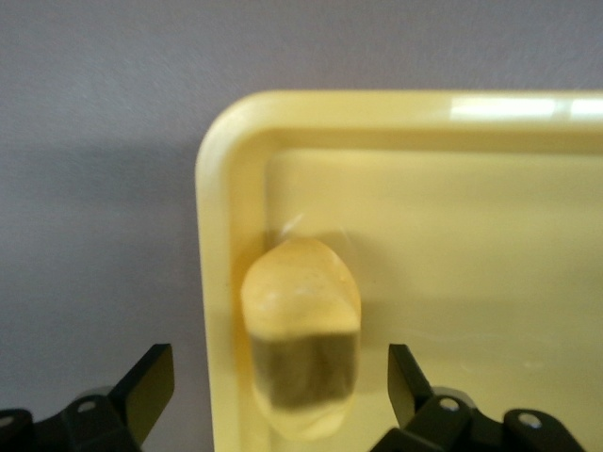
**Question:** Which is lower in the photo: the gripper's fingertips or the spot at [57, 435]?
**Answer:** The spot at [57, 435] is lower in the photo.

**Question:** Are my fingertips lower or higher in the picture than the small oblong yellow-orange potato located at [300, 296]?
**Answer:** The fingertips are lower in the picture.

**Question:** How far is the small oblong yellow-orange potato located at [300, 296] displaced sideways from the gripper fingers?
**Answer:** Probably 0.008 m to the right.

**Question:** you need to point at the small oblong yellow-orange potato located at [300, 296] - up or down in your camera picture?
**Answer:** Shift up, then it points at the small oblong yellow-orange potato located at [300, 296].

